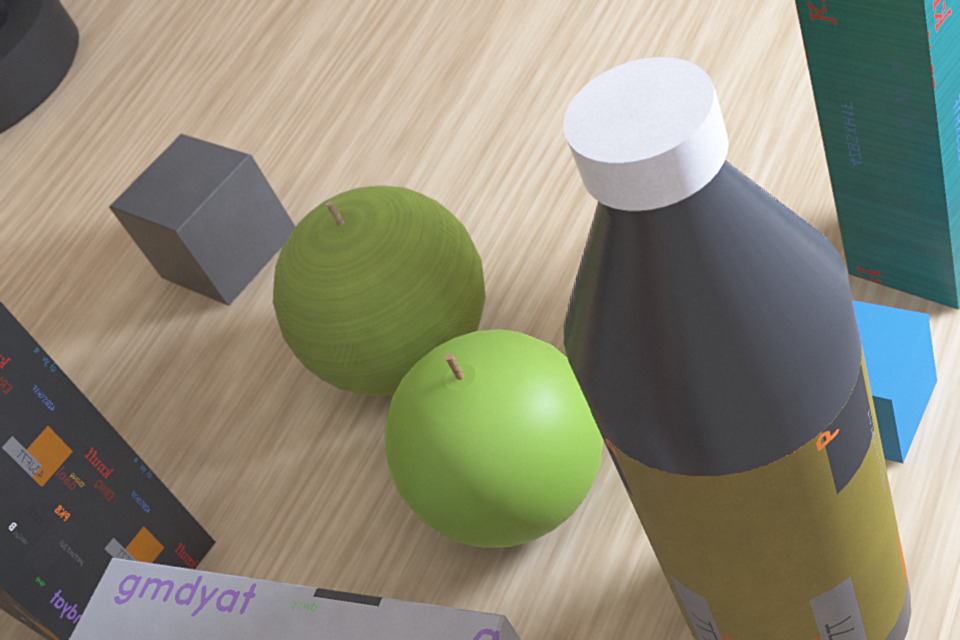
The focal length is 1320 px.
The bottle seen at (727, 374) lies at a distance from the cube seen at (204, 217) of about 32 cm.
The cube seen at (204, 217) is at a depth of 55 cm.
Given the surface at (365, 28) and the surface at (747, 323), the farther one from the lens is the surface at (365, 28).
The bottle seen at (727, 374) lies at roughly 27 cm from the camera.
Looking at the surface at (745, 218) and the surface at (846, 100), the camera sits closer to the surface at (745, 218).
